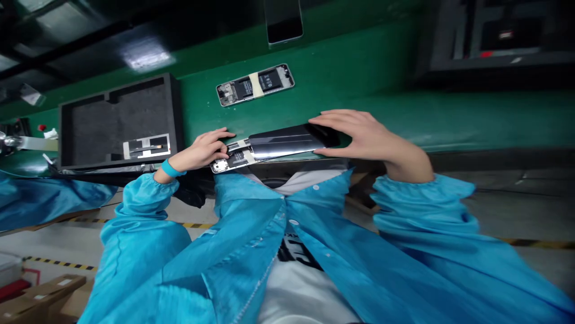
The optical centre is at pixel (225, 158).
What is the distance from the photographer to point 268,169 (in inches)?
38.82

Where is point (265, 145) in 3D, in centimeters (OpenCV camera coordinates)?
(37.5, -15.8, 132.9)

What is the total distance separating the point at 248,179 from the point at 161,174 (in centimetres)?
31.4

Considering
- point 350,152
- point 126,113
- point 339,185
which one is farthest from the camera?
point 339,185

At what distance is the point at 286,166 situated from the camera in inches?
37.63

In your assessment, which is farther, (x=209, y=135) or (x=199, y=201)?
(x=199, y=201)

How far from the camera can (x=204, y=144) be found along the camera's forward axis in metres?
0.287

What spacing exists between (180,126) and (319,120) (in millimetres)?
314

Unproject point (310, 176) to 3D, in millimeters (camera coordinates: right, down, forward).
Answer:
(303, 86, 503)

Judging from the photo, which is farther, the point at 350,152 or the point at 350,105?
the point at 350,105

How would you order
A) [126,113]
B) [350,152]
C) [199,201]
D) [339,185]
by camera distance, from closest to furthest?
[350,152] → [126,113] → [339,185] → [199,201]

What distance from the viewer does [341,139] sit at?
0.276m

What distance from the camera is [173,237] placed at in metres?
0.257

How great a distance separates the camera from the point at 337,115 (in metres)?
0.255

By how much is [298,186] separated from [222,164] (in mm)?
314

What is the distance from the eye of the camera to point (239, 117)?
0.336 metres

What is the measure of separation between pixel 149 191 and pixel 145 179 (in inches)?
1.43

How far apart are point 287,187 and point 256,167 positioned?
1.632 feet

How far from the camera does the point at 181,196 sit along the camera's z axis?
1.655ft

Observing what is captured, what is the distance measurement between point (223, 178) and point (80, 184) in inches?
30.85

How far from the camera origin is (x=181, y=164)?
0.276 m

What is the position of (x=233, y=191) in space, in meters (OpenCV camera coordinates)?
(0.027, 0.166, 0.521)

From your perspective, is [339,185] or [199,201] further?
[199,201]
